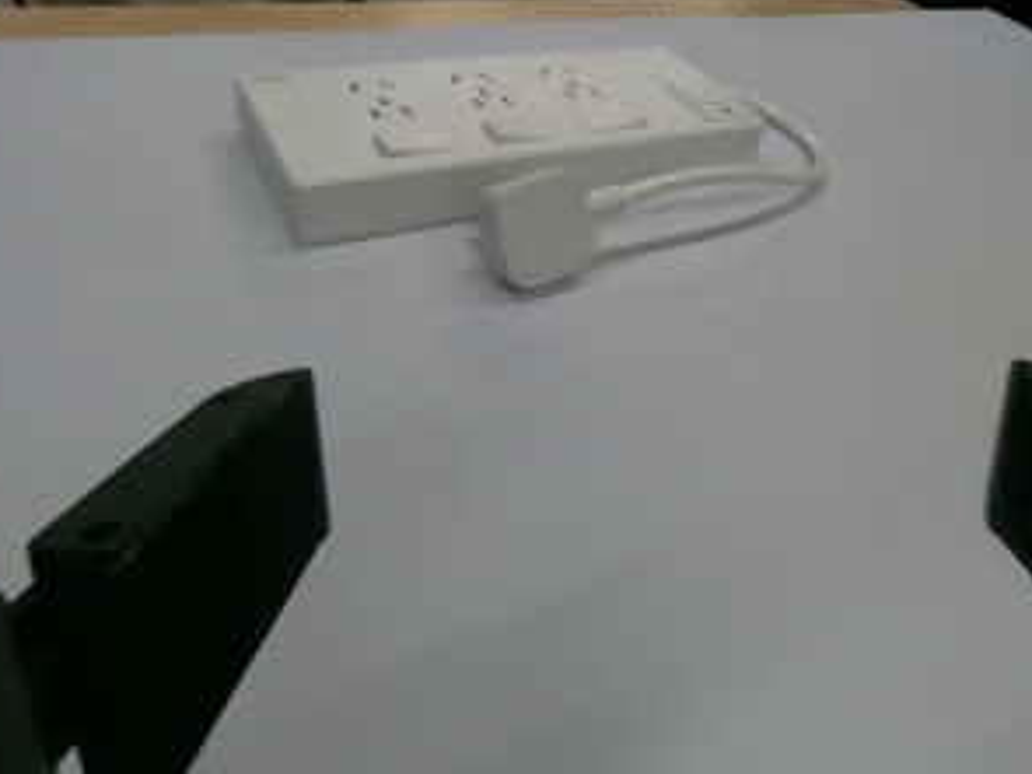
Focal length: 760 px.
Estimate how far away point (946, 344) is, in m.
0.286
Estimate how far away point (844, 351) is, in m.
0.273
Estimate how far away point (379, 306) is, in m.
0.252
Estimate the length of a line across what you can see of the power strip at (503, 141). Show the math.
Actual size ~ 21.7 cm
Edge pixels: (256, 161), (762, 122)
Size in the image = sqrt((762 - 256)**2 + (161 - 122)**2) = 508 px
